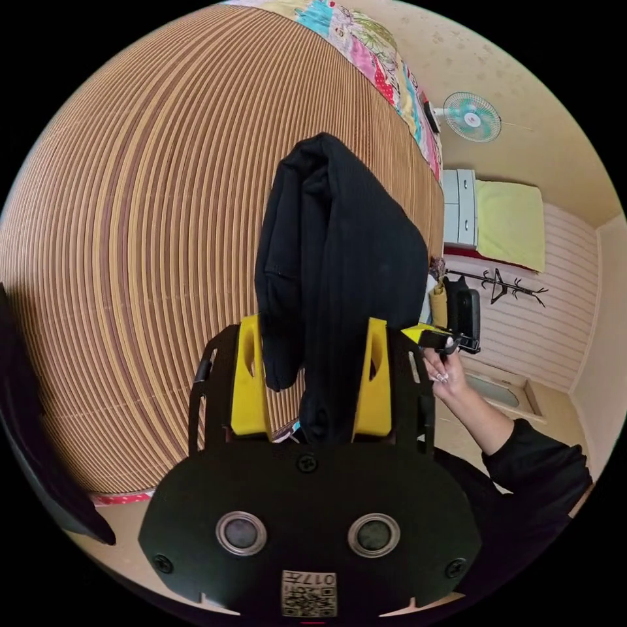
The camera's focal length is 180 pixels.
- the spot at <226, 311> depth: 21.4 centimetres
